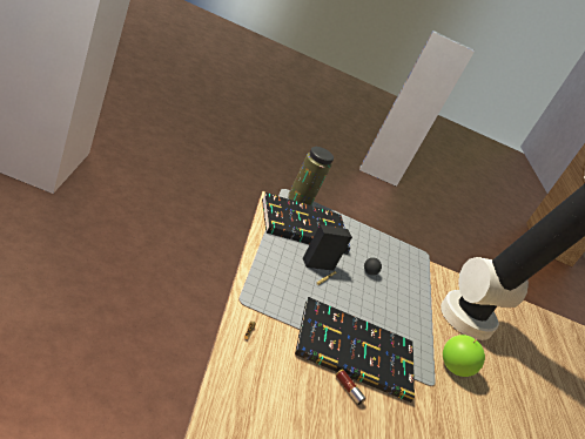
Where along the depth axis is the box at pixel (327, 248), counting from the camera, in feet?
4.4

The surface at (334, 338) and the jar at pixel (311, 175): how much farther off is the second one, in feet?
1.0

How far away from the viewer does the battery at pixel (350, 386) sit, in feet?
3.6

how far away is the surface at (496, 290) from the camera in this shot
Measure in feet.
4.4

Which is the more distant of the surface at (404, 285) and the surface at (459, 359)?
surface at (404, 285)

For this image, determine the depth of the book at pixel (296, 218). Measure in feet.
4.8

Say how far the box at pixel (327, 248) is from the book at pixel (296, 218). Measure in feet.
0.5

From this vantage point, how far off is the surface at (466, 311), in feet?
4.6

